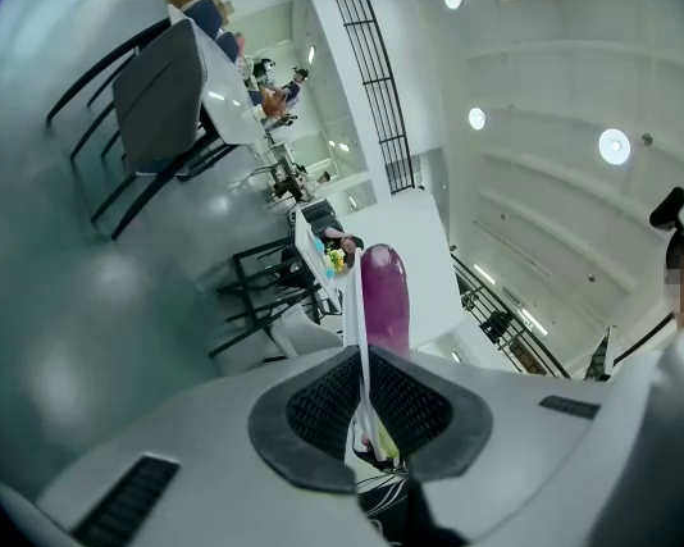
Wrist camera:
The distance from the camera to the surface at <222, 233> is 166 centimeters.
A string stretched from the surface at <213, 197> to the surface at <305, 154> would measure 785 centimeters.
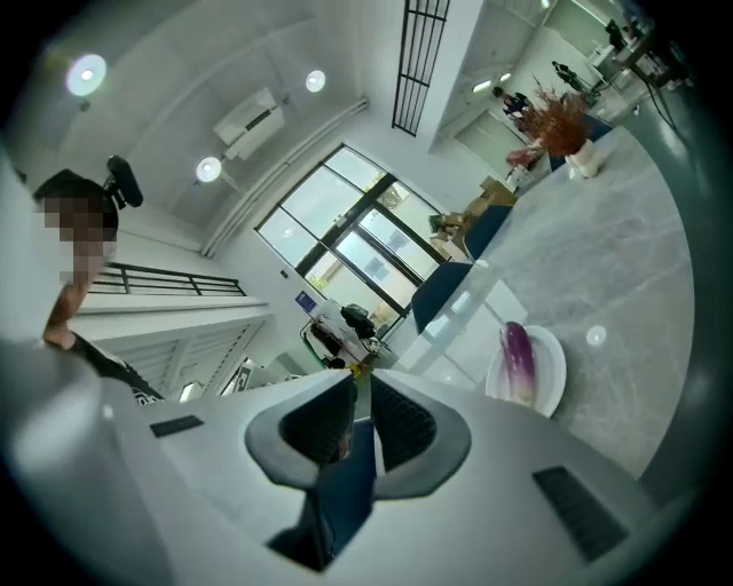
The distance from the camera to the surface at <220, 234> is 355 centimeters.
A string stretched from the surface at <338, 348> to the surface at <365, 332> would measure 63 centimeters.
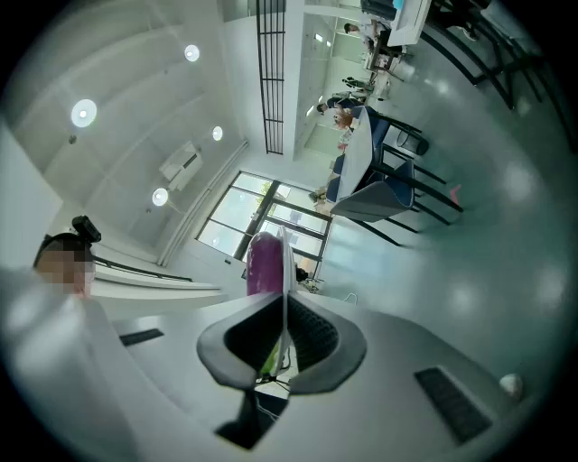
The distance from the camera to the surface at <189, 186> is 466 centimeters.
A string stretched from the surface at <189, 186> to the surface at <330, 256> would measure 575 centimeters.
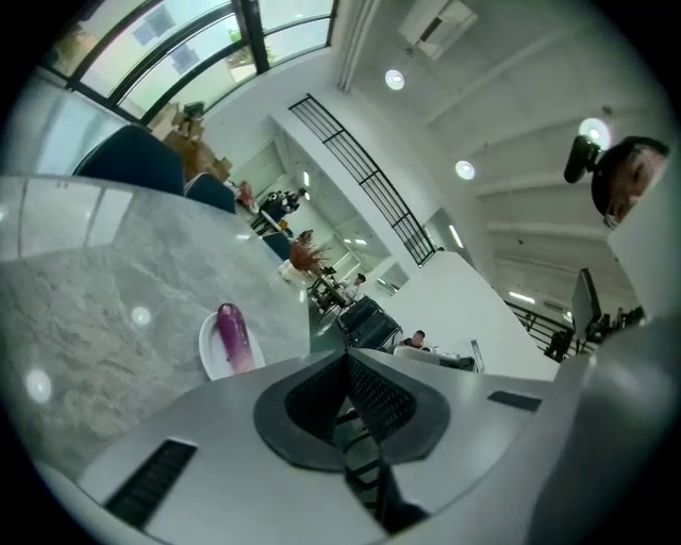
The distance from the camera to the surface at <225, 258> is 45 centimeters.
A string stretched from the surface at <460, 317> to the surface at <225, 258> would measure 359 centimeters.
